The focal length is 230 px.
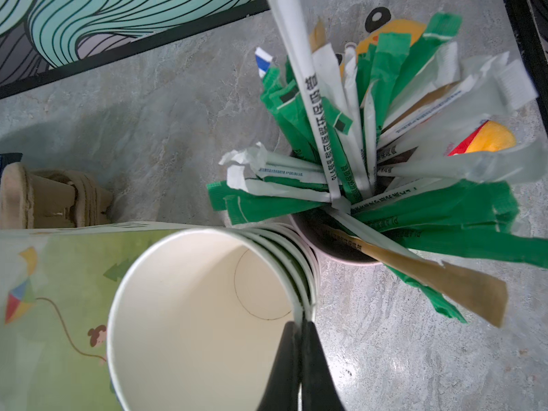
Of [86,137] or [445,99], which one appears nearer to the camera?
[445,99]

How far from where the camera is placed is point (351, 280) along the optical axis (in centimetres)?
29.3

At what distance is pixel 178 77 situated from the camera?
372 millimetres

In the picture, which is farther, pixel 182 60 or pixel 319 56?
pixel 182 60

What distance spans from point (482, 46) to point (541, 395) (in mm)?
406

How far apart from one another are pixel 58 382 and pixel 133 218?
0.258m

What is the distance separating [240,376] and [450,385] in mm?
281

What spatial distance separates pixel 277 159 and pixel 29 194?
0.904 ft

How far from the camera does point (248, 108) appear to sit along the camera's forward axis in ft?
1.122

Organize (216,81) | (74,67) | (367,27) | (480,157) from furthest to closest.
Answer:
(74,67)
(216,81)
(367,27)
(480,157)

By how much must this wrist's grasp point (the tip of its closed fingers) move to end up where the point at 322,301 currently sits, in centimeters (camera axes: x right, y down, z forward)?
(5.5, 6.9, 20.5)

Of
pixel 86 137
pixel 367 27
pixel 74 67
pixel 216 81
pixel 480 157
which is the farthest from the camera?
pixel 74 67

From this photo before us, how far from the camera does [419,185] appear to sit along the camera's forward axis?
132 mm

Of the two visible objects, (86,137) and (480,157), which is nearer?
(480,157)

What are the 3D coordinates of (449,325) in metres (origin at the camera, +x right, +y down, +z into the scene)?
(0.216, 0.138, 0.262)

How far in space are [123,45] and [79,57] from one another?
3.32 inches

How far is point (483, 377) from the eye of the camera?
250 millimetres

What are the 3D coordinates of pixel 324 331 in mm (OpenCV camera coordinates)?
(67, 153, 297)

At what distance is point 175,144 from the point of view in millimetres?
365

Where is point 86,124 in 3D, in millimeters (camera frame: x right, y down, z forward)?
(-296, -122, 404)

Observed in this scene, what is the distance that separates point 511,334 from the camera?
24.6cm

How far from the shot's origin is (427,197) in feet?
0.377

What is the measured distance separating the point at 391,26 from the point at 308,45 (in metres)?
0.229

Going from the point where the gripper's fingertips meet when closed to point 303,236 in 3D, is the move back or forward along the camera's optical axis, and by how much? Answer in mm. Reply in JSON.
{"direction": "forward", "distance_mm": 64}

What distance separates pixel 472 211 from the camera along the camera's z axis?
0.089 meters

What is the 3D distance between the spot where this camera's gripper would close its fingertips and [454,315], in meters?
0.075

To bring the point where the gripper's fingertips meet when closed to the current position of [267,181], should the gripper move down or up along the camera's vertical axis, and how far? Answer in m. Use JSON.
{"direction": "up", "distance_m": 0.062}
